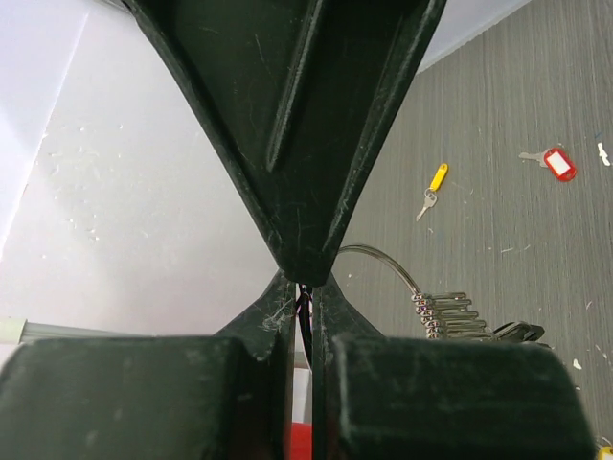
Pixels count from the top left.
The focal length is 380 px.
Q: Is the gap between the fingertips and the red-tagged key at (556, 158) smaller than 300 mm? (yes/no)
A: no
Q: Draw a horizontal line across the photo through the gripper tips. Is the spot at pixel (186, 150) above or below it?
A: above
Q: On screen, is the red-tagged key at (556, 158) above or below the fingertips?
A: above
